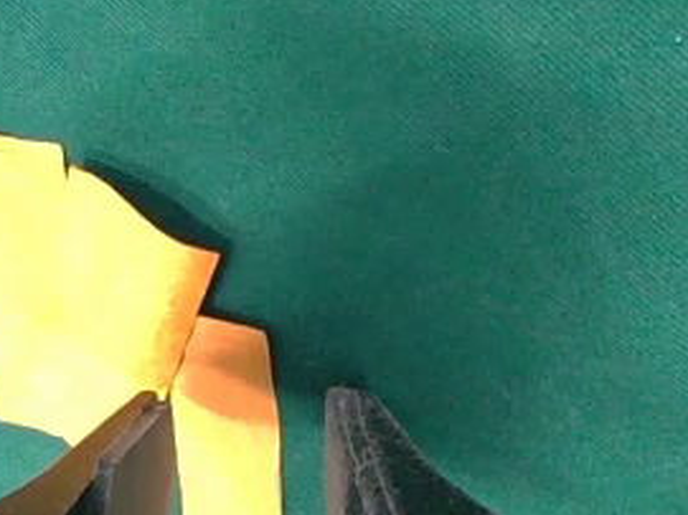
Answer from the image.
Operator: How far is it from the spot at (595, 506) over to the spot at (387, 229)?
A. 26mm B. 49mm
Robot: B
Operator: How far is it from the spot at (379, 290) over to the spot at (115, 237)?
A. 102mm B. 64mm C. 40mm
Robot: C
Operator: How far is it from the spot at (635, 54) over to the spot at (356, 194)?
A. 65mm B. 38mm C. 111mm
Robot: B
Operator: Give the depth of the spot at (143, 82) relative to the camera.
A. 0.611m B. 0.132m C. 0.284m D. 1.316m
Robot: B
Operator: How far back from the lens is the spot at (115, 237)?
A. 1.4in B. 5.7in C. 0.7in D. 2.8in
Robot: B
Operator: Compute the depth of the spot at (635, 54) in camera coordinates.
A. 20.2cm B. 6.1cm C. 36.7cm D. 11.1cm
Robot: D
